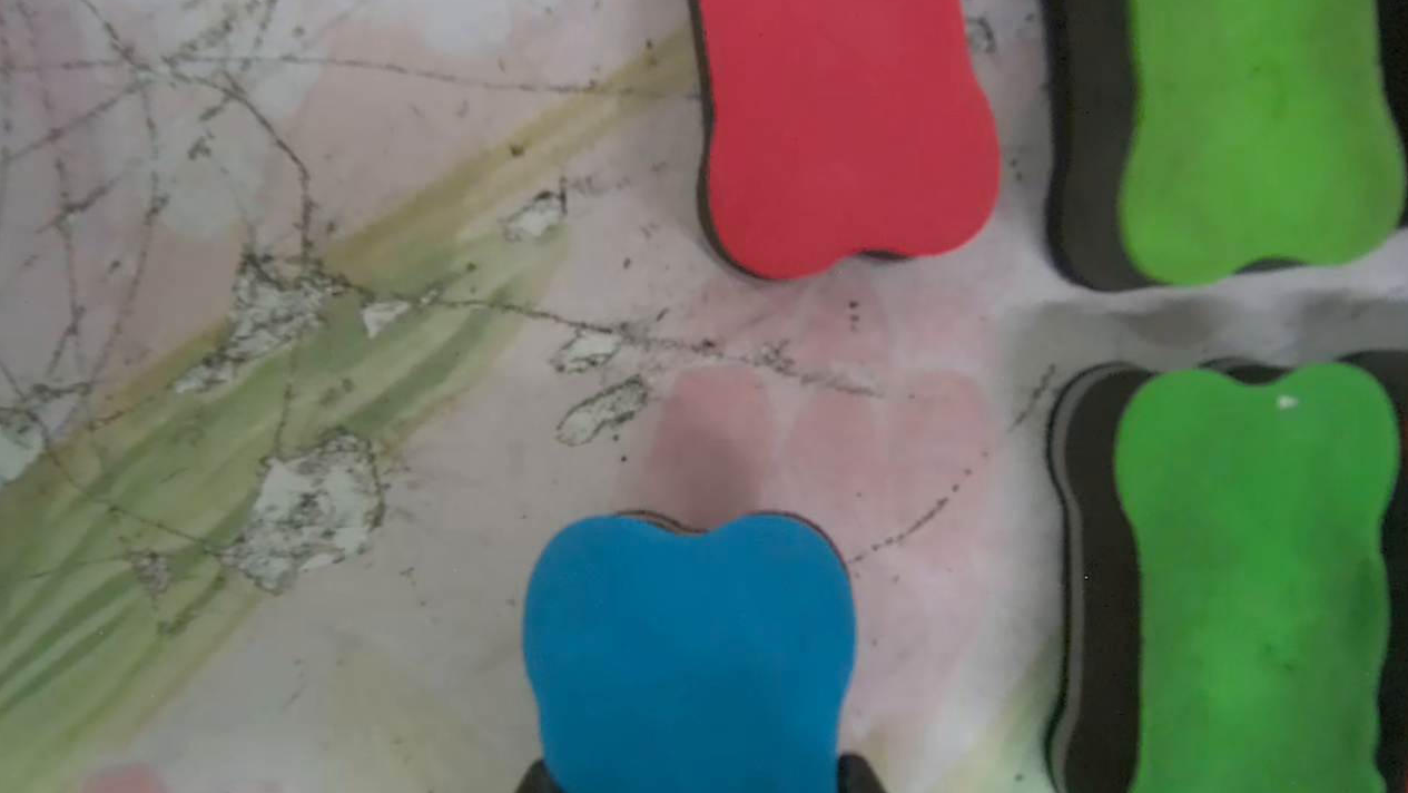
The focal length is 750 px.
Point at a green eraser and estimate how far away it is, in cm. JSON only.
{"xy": [1256, 639], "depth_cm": 10.5}
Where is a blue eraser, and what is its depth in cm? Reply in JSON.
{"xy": [688, 769], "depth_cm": 8.3}
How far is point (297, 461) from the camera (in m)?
0.119
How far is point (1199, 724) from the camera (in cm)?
10.6
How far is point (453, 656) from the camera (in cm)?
12.1
